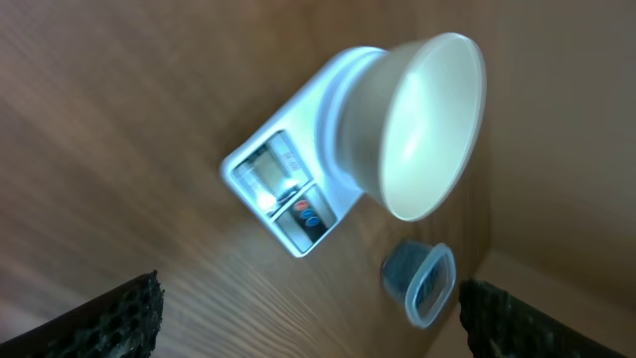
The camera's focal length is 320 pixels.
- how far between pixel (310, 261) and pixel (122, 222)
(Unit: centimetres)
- ~22 cm.
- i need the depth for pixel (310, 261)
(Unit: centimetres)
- ~39 cm.
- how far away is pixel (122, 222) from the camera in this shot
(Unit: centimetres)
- ~23 cm.
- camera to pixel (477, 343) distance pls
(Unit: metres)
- ~0.09 m.
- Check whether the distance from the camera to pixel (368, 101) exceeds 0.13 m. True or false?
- True.
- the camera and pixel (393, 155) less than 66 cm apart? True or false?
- True.
